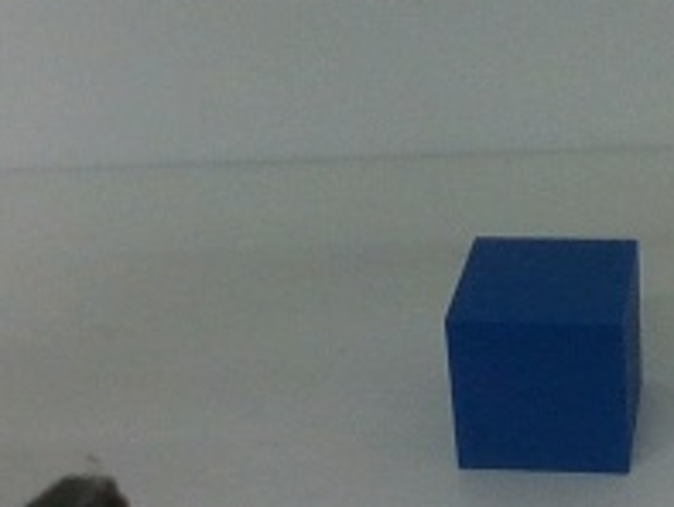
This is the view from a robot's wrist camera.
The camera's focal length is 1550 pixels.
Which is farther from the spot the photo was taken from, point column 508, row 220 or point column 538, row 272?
point column 508, row 220
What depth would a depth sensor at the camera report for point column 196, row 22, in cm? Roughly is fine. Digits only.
65
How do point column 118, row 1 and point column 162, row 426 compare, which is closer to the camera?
point column 162, row 426
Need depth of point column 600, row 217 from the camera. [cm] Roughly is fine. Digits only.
59
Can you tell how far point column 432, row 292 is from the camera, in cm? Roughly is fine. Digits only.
55
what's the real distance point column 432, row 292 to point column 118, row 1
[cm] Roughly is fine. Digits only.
20
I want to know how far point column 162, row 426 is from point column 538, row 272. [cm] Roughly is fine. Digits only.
13
